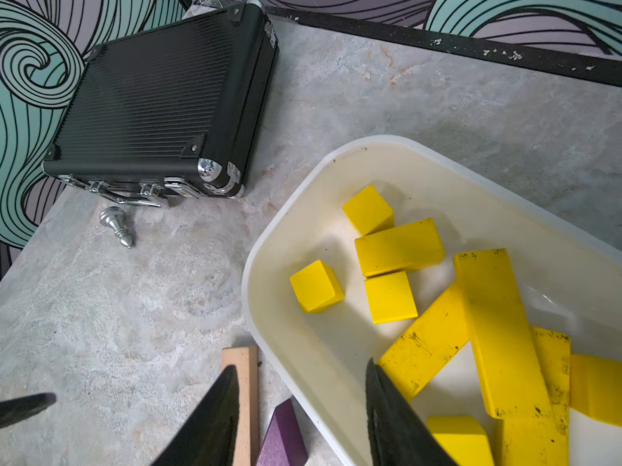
Question: Alignment check: must the yellow block located at (407, 248) move left or right in the picture to be in line with the fixed gripper?
Answer: left

Question: Looking at this image, if the gripper moves 20 centimeters forward, will the fingertips travel beyond the yellow block located at (407, 248)?
Answer: Yes.

Question: Going by the photo, to move the yellow block located at (407, 248) to where the smooth white plastic bin located at (591, 293) is, would you go right or left?
Answer: right

